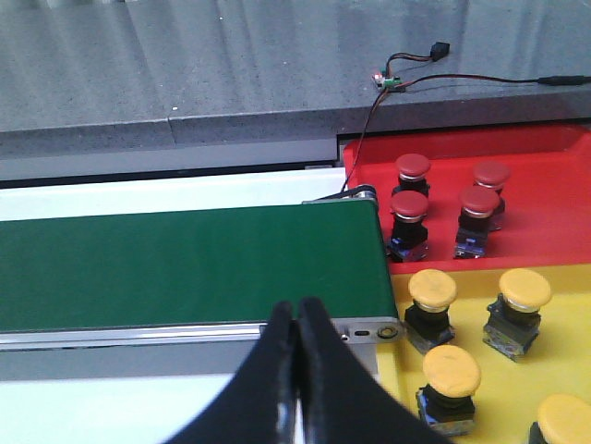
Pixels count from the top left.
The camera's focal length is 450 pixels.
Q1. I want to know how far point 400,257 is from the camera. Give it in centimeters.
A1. Estimated at 47.8 centimeters.

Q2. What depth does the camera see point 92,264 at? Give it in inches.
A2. About 17.2 inches from the camera.

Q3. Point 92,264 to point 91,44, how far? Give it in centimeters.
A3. My estimate is 59.5 centimeters.

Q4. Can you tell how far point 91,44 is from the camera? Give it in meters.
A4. Around 0.867 meters.

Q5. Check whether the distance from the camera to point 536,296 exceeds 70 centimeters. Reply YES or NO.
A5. NO

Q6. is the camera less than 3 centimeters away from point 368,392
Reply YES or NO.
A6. NO

